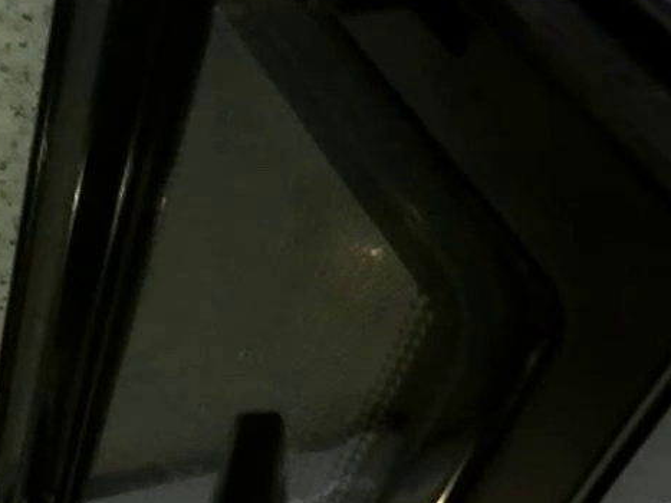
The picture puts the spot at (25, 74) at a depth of 0.410 meters.
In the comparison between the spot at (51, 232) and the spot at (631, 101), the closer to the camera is the spot at (631, 101).
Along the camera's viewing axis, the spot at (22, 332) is 0.455 meters out.
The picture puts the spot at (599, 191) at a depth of 0.169 meters.
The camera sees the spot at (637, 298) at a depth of 0.164 meters.
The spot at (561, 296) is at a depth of 0.178 meters.
